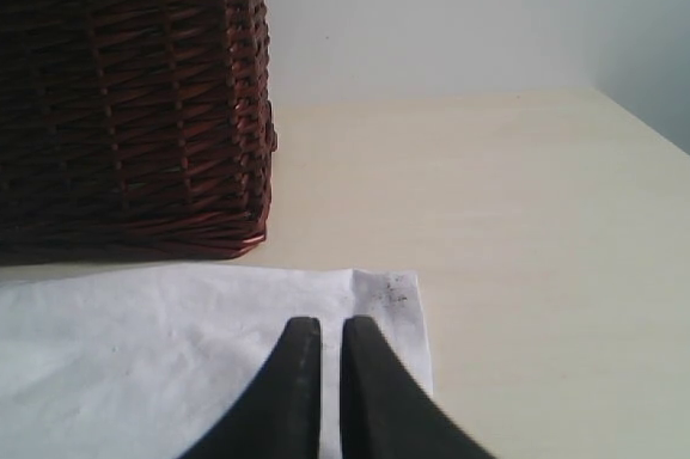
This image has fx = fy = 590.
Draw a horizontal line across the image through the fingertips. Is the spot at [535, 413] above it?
no
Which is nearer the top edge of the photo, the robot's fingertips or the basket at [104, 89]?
the basket at [104, 89]
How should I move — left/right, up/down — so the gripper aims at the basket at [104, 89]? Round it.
14 centimeters left; 0 centimeters up
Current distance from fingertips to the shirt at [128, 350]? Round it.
~29 centimeters
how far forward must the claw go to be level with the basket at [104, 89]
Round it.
~28 centimeters
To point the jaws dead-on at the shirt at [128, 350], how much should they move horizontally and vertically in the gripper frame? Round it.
12 centimeters left; 15 centimeters down
